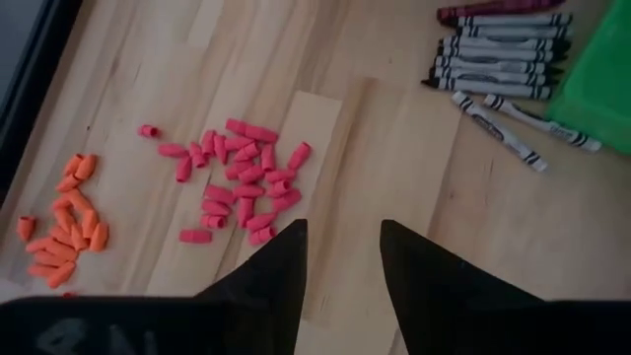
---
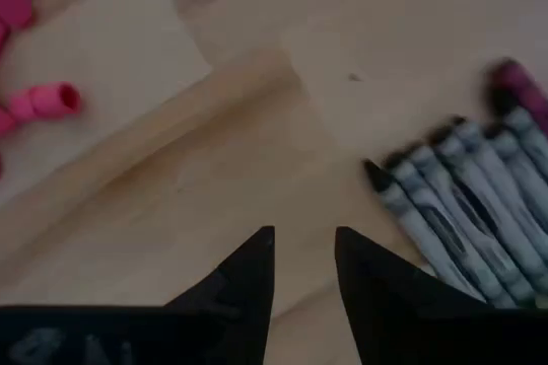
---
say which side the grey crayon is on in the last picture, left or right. right
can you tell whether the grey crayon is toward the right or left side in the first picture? right
